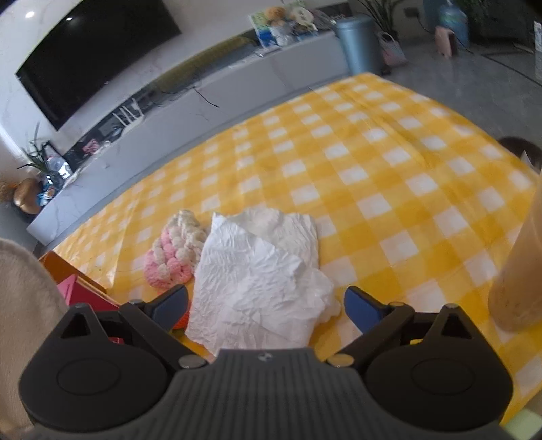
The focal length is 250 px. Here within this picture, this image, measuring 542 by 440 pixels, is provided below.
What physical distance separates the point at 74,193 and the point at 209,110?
1237mm

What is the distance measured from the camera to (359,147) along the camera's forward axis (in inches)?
11.65

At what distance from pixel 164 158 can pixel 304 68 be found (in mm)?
1055

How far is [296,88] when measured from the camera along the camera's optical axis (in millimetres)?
1410

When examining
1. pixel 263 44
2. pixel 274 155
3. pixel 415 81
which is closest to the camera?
pixel 274 155

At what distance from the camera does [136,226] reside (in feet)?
1.262

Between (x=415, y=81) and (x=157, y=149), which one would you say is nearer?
(x=415, y=81)

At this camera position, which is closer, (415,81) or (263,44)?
(415,81)

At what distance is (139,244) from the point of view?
0.352 meters

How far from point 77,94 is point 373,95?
1.820 meters

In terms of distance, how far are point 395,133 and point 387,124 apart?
0.026 meters

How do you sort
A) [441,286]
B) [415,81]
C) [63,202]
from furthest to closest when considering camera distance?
[63,202]
[415,81]
[441,286]

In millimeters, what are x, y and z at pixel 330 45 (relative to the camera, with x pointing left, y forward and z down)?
(-391, 1228, -1117)

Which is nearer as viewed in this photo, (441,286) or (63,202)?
(441,286)

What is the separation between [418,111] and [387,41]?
1456 mm

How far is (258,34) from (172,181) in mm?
1463

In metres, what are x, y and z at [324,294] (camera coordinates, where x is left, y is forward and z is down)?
(-0.041, 0.176, 0.048)

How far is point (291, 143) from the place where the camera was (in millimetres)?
355

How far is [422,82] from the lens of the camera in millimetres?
1048

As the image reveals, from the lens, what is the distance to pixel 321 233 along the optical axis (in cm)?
24.4

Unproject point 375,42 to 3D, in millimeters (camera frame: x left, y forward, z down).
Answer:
(-620, 1060, -1057)

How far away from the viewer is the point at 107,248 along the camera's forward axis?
0.389m

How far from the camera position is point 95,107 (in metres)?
1.374
